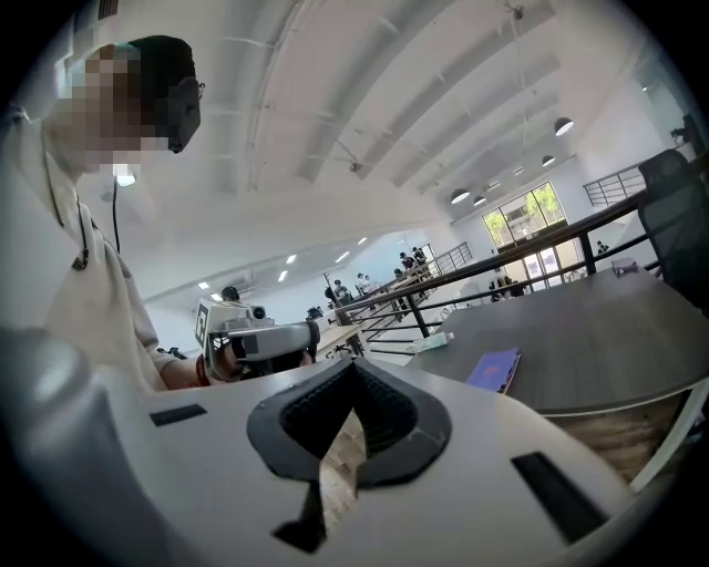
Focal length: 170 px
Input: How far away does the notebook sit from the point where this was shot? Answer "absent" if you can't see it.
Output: 0.44 meters.
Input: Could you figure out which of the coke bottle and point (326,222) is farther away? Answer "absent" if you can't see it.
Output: absent
